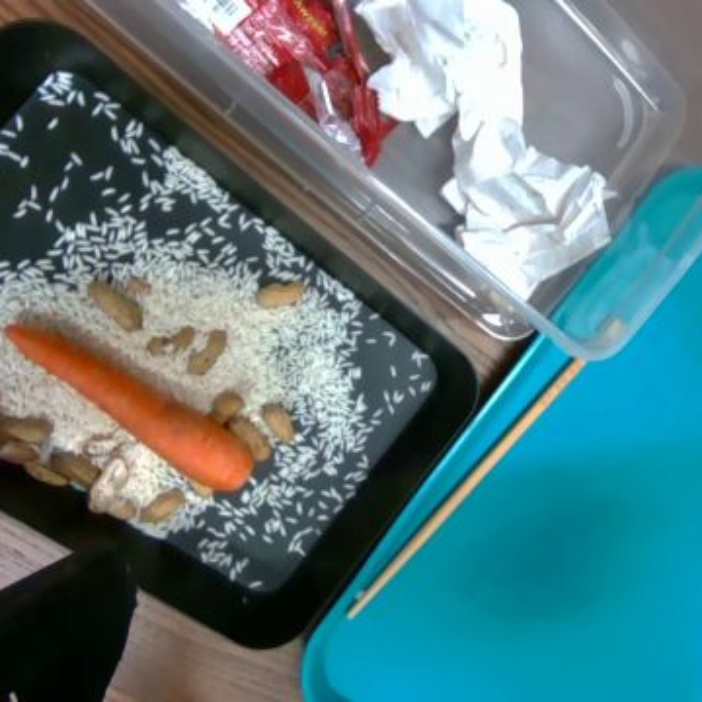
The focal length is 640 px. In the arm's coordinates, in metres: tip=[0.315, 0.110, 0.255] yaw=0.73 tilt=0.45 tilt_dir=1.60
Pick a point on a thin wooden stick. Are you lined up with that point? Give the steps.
Thin wooden stick: pixel (414, 548)
Spot straight below the gripper: (289, 359)
Error right in the image ≈ 0.071 m
Error up in the image ≈ -0.114 m
Image right, in the arm's axes = (cos(yaw), sin(yaw)) = (cos(0.73), sin(0.73)) = (0.745, 0.667)
Image up, in the arm's axes = (-sin(yaw), cos(yaw)) = (-0.667, 0.745)
Move = error right × image right + error up × image up = 0.071 × (0.745, 0.667) + (-0.114) × (-0.667, 0.745) = (0.129, -0.038) m
Goal = tip + move = (0.315, 0.110) + (0.129, -0.038) = (0.444, 0.072) m
Length of the move = √(0.129² + (-0.038)²) = 0.134 m
Lined up (within 0.02 m)? 0.134 ≥ 0.02, so no
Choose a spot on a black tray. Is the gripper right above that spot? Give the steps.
Black tray: pixel (32, 49)
Spot straight below the gripper: (289, 359)
Error right in the image ≈ -0.112 m
Error up in the image ≈ 0.145 m
Image right, in the arm's axes = (cos(yaw), sin(yaw)) = (cos(0.73), sin(0.73)) = (0.745, 0.667)
Image up, in the arm's axes = (-sin(yaw), cos(yaw)) = (-0.667, 0.745)
Move = error right × image right + error up × image up = -0.112 × (0.745, 0.667) + 0.145 × (-0.667, 0.745) = (-0.180, 0.033) m
Goal = tip + move = (0.315, 0.110) + (-0.180, 0.033) = (0.135, 0.143) m
Length of the move = √((-0.180)² + 0.033²) = 0.183 m
Lined up (within 0.02 m)? 0.183 ≥ 0.02, so no
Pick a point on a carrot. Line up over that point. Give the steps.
Carrot: pixel (192, 441)
Spot straight below the gripper: (289, 359)
Error right in the image ≈ -0.049 m
Error up in the image ≈ -0.035 m
Image right, in the arm's axes = (cos(yaw), sin(yaw)) = (cos(0.73), sin(0.73)) = (0.745, 0.667)
Image up, in the arm's axes = (-sin(yaw), cos(yaw)) = (-0.667, 0.745)
Move = error right × image right + error up × image up = -0.049 × (0.745, 0.667) + (-0.035) × (-0.667, 0.745) = (-0.013, -0.059) m
Goal = tip + move = (0.315, 0.110) + (-0.013, -0.059) = (0.302, 0.051) m
Length of the move = √((-0.013)² + (-0.059)²) = 0.060 m
Already lined up (within 0.02 m)? 0.060 ≥ 0.02, so no
